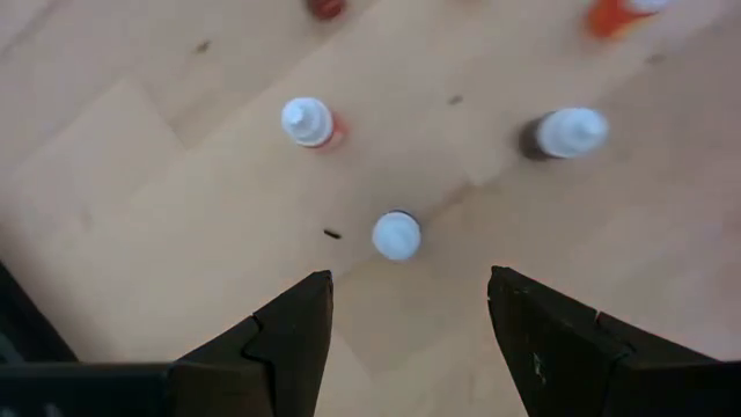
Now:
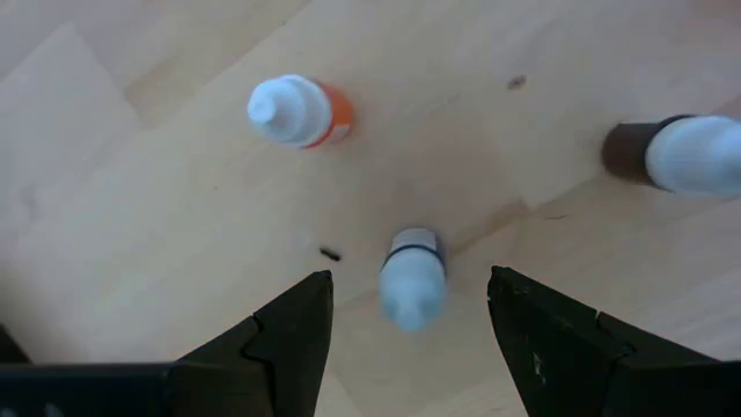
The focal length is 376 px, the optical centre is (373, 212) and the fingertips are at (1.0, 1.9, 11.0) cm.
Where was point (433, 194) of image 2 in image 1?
[405, 181]
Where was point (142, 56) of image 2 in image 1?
[185, 95]
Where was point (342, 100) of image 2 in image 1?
[338, 117]
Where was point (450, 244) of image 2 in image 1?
[420, 219]
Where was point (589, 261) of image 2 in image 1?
[521, 223]
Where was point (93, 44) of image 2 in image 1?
[145, 89]
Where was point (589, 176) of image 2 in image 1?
[513, 160]
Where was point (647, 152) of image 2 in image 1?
[538, 133]
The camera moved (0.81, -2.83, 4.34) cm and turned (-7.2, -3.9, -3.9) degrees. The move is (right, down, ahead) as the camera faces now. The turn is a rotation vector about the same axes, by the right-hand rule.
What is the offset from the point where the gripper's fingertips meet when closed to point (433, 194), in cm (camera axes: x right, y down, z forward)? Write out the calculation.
Same point in image 1: (405, 181)
Lens distortion: small
Without the rotation = (405, 181) rotated by (7.2, 3.9, 3.9) degrees = (436, 135)
Disparity in y = 135 - 194 = -59 px
Pixels from centre = 135 - 212 = -77 px
Depth = (focal length × move down - pixels from centre × move ahead) / disparity = (376 × (-2.83) - (-77) × 4.34) / (-59) = (-1064.08 - (-334.18)) / (-59) = -729.9 / (-59) = 12.4 cm
Right of the camera = (x - centre x) × depth / focal length = (433 - 373) × 12.4 / 376 = 2.0 cm
Down from the camera = (y - centre y) × depth / focal length = (194 - 212) × 12.4 / 376 = -0.6 cm
From the fingertips = (right, down, depth) - fingertips = (2.0, -0.6, 12.4) - (1.0, 1.9, 11.0) = (1.0, -2.5, 1.4) cm
Would closing now pinch that exact spot? no
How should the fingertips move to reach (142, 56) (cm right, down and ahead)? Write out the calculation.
Same point in image 1: (185, 95)
Lens distortion: small
Without the rotation = (185, 95) rotated by (7.2, 3.9, 3.9) degrees = (218, 33)
Disparity in x = 218 - 142 = 76 px
Pixels from centre = 218 - 373 = -155 px
Depth = (focal length × move right - pixels from centre × move ahead) / disparity = (376 × 0.81 - (-155) × 4.34) / 76 = (304.56 - (-672.7)) / 76 = 977.26 / 76 = 12.9 cm
Right of the camera = (x - centre x) × depth / focal length = (142 - 373) × 12.9 / 376 = -7.9 cm
Down from the camera = (y - centre y) × depth / focal length = (56 - 212) × 12.9 / 376 = -5.4 cm
From the fingertips = (right, down, depth) - fingertips = (-7.9, -5.4, 12.9) - (1.0, 1.9, 11.0) = (-8.9, -7.3, 1.9) cm
Would closing now pinch that exact spot? no
